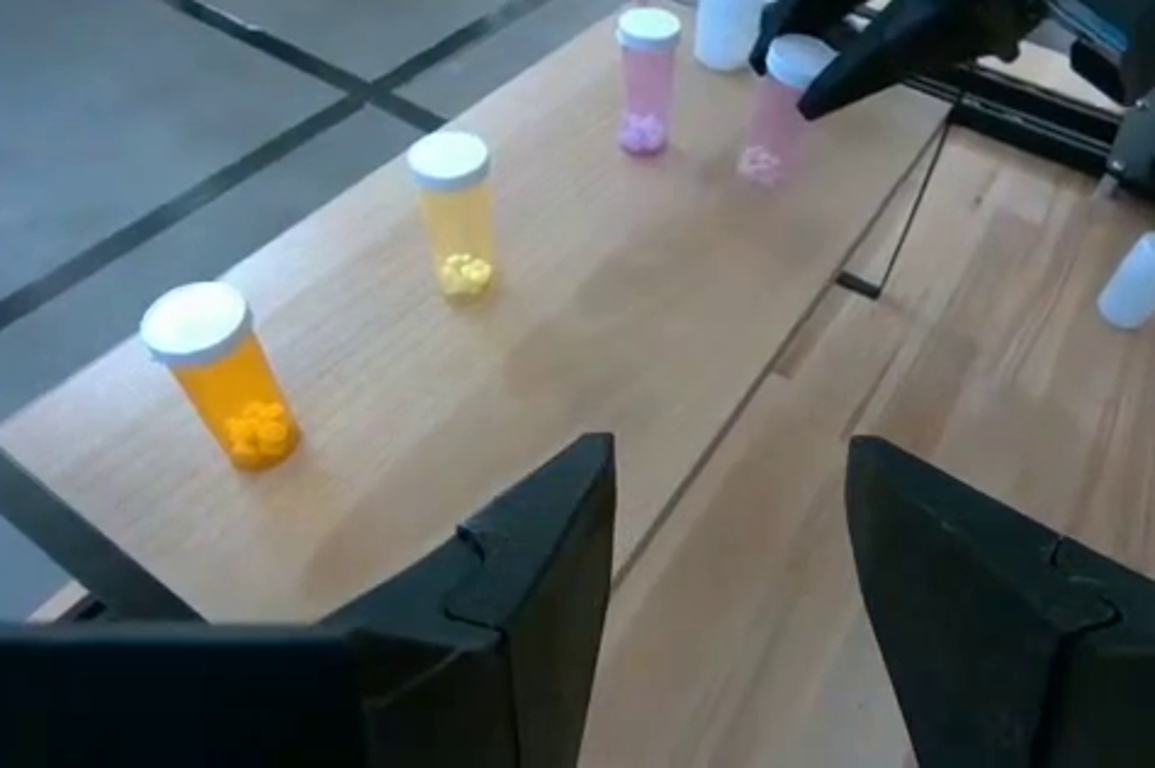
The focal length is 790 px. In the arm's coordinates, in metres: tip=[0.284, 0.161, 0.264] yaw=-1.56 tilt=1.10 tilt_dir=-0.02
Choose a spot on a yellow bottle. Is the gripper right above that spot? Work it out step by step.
Yellow bottle: pixel (195, 329)
Where the gripper would land: (684, 745)
Offset right in the image ≈ -0.133 m
Offset up in the image ≈ 0.081 m
Image right, in the arm's axes = (cos(yaw), sin(yaw)) = (cos(-1.56), sin(-1.56)) = (0.011, -1.000)
Image up, in the arm's axes = (-sin(yaw), cos(yaw)) = (1.000, 0.011)
Move = offset right × image right + offset up × image up = -0.133 × (0.011, -1.000) + 0.081 × (1.000, 0.011) = (0.080, 0.134) m
Target = tip + move = (0.284, 0.161) + (0.080, 0.134) = (0.364, 0.295) m
Distance to move = √(0.080² + 0.134²) = 0.156 m
Lined up (within 0.02 m)? 0.156 ≥ 0.02, so no
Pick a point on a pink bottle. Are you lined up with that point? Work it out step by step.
Pink bottle: pixel (650, 25)
Where the gripper would land: (684, 745)
Offset right in the image ≈ -0.016 m
Offset up in the image ≈ 0.261 m
Image right, in the arm's axes = (cos(yaw), sin(yaw)) = (cos(-1.56), sin(-1.56)) = (0.011, -1.000)
Image up, in the arm's axes = (-sin(yaw), cos(yaw)) = (1.000, 0.011)
Move = offset right × image right + offset up × image up = -0.016 × (0.011, -1.000) + 0.261 × (1.000, 0.011) = (0.261, 0.019) m
Target = tip + move = (0.284, 0.161) + (0.261, 0.019) = (0.545, 0.180) m
Distance to move = √(0.261² + 0.019²) = 0.262 m
Lined up (within 0.02 m)? 0.262 ≥ 0.02, so no
